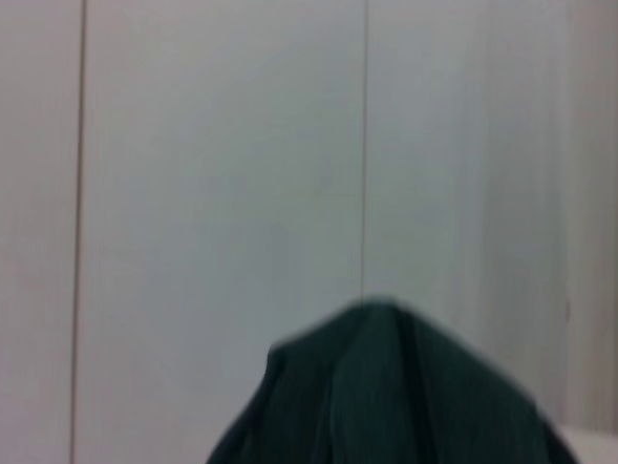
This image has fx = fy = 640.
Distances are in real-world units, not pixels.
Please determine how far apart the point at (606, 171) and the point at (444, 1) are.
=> 0.704 m
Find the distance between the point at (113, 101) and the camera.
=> 0.497 m
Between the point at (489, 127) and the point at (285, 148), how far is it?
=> 0.450 m
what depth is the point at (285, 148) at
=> 0.648 m
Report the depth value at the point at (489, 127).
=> 0.977 m
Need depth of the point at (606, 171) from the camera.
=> 1.367 m
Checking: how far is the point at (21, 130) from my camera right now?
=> 0.441 m
